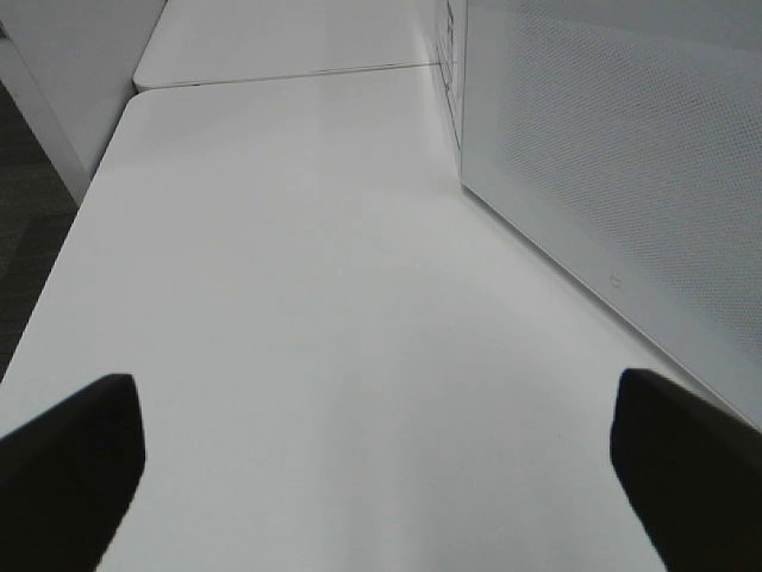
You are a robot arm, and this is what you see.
[request] Do I correct left or right to get aligned with the microwave @ <607, 118>?
[reply] right
[request] how far do I still have to push forward to be even with the microwave @ <607, 118>
In inches, please. Number only.
[reply] 10.1
[request] In this camera frame, is the microwave @ <607, 118> above or below where the gripper is pointing, i.e. should it move up or down?
[reply] up
